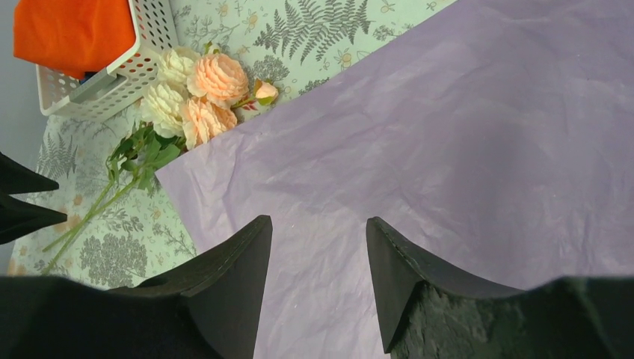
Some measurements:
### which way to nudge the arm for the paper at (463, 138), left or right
Right

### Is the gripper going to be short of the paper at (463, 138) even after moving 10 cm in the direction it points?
Yes

